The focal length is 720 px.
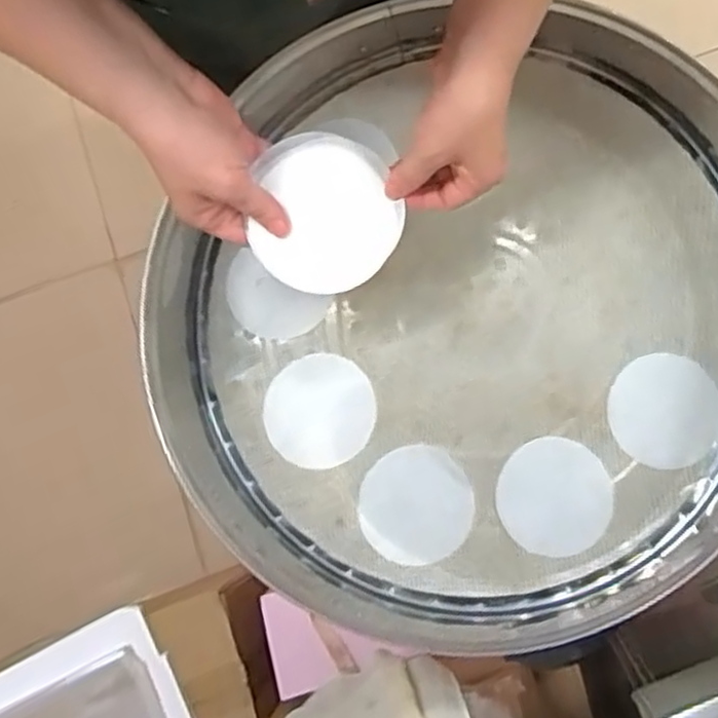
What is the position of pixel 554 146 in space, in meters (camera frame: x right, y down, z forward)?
(0.178, -0.194, 0.622)

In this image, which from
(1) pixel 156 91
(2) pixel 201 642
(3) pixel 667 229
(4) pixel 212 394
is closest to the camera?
(1) pixel 156 91

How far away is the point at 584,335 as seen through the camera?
0.616 meters

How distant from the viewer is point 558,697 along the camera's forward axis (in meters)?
0.838

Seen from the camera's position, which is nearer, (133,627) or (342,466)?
(342,466)

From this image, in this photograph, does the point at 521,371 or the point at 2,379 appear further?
the point at 2,379

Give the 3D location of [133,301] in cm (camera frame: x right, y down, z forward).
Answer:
(-38.6, -11.0, 134.2)

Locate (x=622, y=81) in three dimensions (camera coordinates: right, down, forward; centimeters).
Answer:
(24.6, -25.8, 61.9)

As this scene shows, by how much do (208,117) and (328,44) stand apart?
21.3 cm

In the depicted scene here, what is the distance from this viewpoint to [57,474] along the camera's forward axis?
1.361 m

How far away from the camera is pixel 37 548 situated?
131.9 centimetres

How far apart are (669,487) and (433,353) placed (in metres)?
0.231

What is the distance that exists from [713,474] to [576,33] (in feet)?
1.357

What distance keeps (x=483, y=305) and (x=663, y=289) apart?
16.0cm

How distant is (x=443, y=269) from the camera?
65.1 cm

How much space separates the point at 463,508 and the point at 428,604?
0.083 metres

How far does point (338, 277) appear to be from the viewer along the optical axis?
49.9cm

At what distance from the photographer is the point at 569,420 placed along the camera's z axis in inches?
24.30

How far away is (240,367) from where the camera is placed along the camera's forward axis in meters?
0.686

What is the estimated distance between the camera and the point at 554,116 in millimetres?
621

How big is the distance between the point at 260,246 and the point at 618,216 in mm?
321

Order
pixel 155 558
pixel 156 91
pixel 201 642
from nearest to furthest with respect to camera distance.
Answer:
pixel 156 91
pixel 201 642
pixel 155 558
